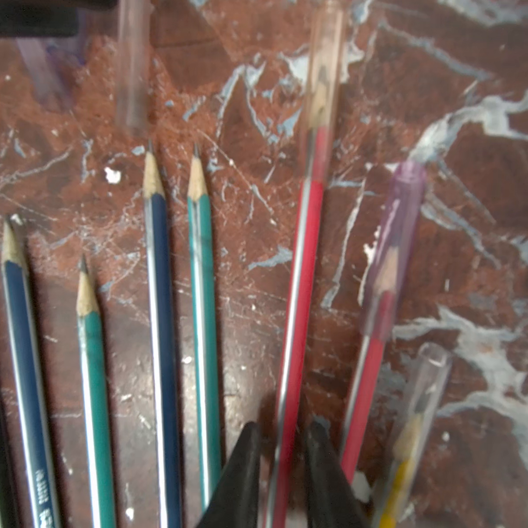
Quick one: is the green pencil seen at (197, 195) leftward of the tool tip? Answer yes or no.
Yes.
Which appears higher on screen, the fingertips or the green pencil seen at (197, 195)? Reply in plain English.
In the frame, the green pencil seen at (197, 195) appears higher than the fingertips.
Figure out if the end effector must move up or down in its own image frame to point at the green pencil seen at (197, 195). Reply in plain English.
Move the hand up.
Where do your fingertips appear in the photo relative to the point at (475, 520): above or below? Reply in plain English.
The fingertips appear above the point at (475, 520) in the photo.
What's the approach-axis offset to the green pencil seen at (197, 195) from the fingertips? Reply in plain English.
Approx. 32 mm.
